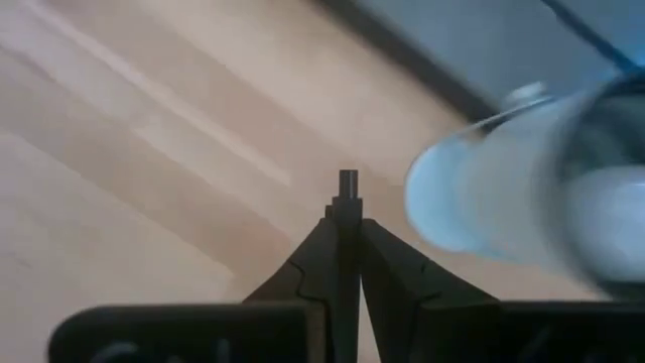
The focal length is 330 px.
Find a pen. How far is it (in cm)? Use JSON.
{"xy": [348, 184], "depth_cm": 11.0}
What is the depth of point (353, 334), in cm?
10.5
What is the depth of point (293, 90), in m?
0.30
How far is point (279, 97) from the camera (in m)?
0.30
